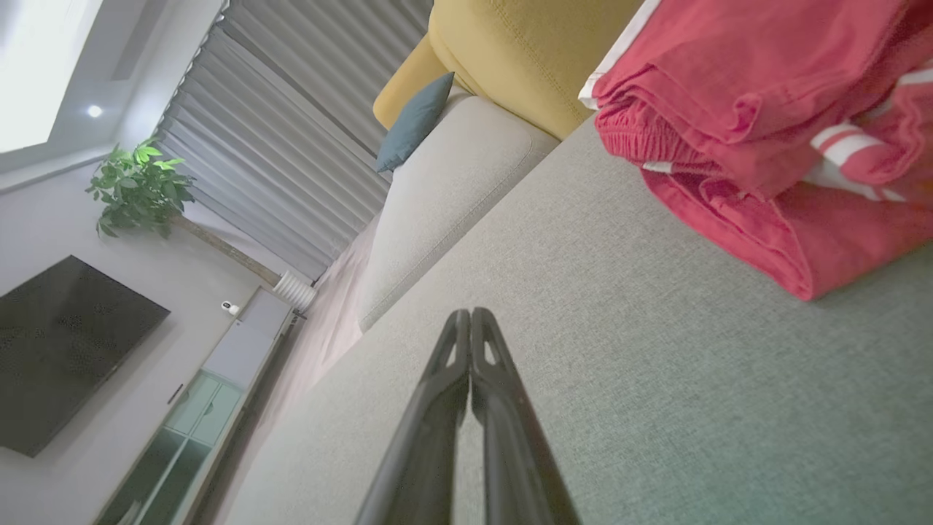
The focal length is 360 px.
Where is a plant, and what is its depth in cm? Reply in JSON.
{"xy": [138, 186], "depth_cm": 284.3}
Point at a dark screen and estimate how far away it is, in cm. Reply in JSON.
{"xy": [66, 350], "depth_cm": 200.0}
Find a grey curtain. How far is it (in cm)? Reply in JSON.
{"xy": [291, 131], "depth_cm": 346.2}
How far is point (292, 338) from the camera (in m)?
3.23
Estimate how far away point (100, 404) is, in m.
2.03
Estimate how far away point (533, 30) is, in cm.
46.9
